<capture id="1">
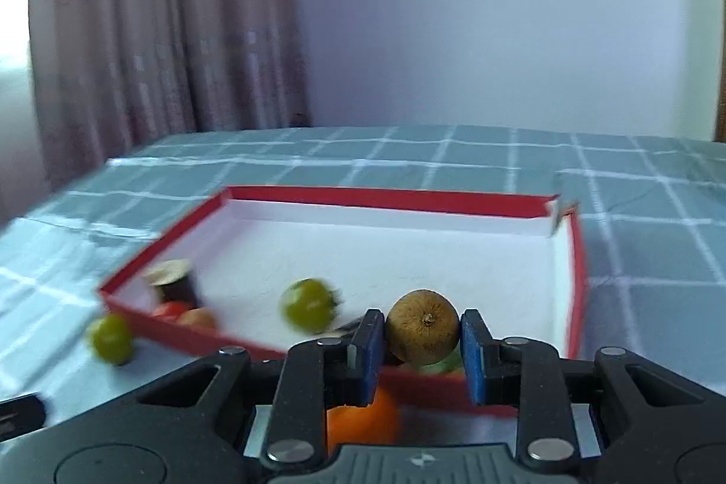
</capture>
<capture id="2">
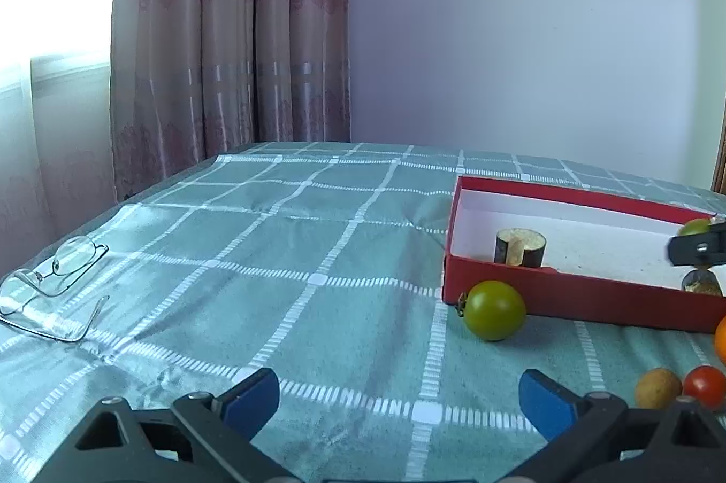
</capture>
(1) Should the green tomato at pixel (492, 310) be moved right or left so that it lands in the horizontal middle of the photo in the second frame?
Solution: Left
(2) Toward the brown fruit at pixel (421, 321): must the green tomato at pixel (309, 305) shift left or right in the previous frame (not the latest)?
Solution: Right
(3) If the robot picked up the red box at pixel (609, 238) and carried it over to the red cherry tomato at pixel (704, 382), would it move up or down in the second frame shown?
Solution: Down
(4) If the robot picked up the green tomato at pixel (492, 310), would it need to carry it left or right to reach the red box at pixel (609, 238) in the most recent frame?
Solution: Right
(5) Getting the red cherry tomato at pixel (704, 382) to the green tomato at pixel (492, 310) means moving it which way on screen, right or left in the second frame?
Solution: Left
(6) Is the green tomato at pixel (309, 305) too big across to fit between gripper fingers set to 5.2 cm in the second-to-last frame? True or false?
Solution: False
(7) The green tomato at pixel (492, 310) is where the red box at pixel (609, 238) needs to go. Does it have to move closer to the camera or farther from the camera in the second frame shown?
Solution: Closer
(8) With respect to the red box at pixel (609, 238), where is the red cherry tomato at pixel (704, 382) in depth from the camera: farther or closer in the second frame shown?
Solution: Closer
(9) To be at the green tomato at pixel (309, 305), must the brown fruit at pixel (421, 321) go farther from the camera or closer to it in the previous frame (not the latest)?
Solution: Farther
